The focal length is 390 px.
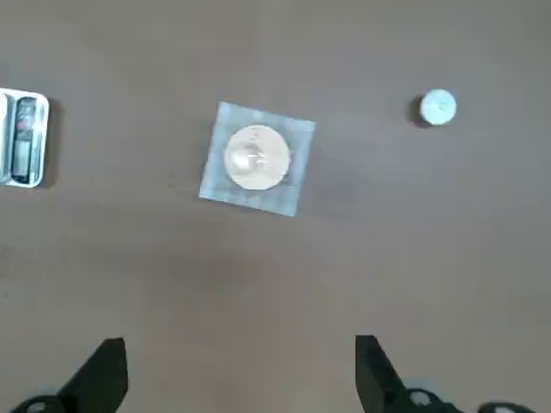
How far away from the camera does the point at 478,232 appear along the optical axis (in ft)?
2.080

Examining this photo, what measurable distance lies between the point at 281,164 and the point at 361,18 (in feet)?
0.954

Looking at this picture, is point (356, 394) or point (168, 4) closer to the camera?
point (168, 4)

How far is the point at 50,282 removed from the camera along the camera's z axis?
25.46 inches

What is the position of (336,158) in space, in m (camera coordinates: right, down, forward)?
(0.097, -0.077, 0.626)

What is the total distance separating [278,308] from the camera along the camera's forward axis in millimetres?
648

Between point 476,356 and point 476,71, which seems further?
point 476,356

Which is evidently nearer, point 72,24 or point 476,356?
point 72,24

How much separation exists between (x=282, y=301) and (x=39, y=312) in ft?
1.357

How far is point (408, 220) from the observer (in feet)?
2.078

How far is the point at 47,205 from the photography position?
635 millimetres

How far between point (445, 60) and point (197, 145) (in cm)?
41.4

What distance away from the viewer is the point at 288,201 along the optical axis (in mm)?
510

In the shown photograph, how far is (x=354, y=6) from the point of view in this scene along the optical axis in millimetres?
605

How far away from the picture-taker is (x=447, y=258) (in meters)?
0.638

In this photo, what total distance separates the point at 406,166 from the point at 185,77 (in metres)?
0.381

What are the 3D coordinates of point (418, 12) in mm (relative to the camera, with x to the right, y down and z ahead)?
(223, -302, 605)

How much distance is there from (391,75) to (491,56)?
15.7 centimetres

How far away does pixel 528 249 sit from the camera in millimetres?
635

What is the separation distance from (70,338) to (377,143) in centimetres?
60.8

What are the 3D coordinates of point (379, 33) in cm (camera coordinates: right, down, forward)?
(16.3, -27.1, 60.8)
